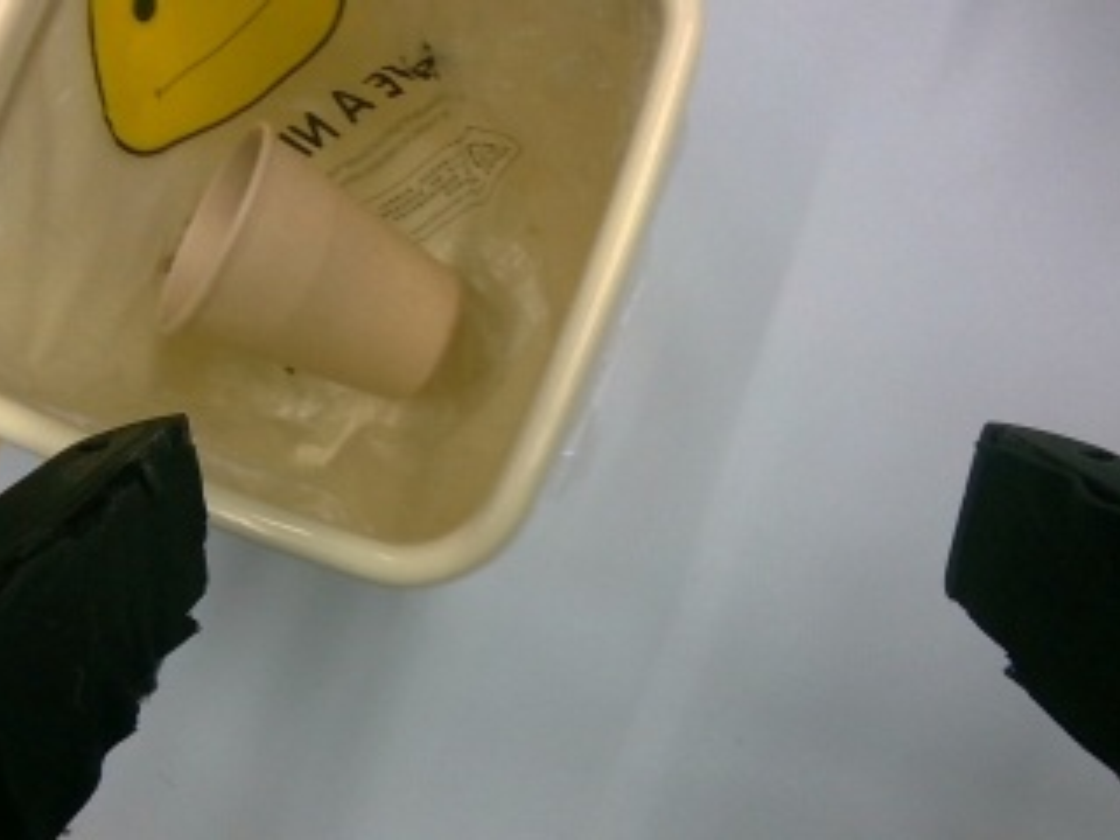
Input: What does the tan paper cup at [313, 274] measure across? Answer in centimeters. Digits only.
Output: 5.6
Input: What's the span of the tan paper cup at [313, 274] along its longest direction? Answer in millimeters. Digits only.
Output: 95
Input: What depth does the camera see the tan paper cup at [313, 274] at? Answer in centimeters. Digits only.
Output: 22.3
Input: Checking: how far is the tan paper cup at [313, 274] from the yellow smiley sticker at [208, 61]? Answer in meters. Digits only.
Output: 0.077
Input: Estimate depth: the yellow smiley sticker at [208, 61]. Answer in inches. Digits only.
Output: 9.1
